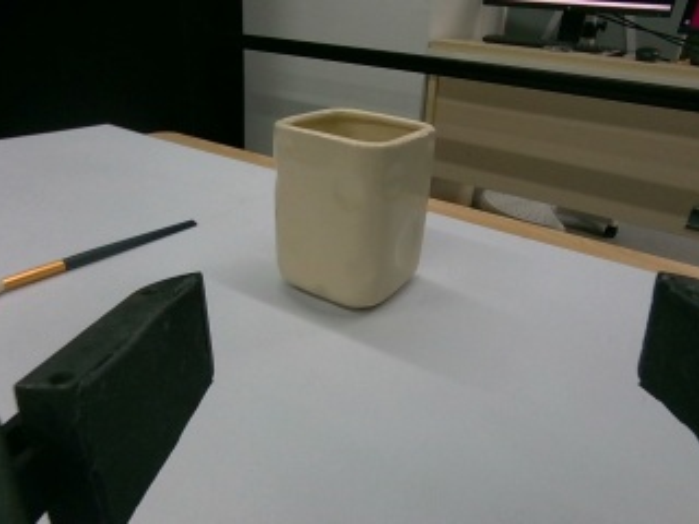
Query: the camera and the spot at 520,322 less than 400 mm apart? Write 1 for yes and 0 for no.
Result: 1
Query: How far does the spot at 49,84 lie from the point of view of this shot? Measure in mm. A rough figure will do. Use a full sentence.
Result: The distance between the lens and the spot at 49,84 is 1364 mm.
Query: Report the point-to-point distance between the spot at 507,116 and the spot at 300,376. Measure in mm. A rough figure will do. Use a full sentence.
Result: A straight line from the spot at 507,116 to the spot at 300,376 would be 1333 mm long.
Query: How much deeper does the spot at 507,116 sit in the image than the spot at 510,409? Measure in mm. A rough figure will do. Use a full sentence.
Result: The spot at 507,116 is farther from the camera than the spot at 510,409 by 1153 mm.
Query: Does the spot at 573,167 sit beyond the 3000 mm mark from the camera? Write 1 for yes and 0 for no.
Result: 0
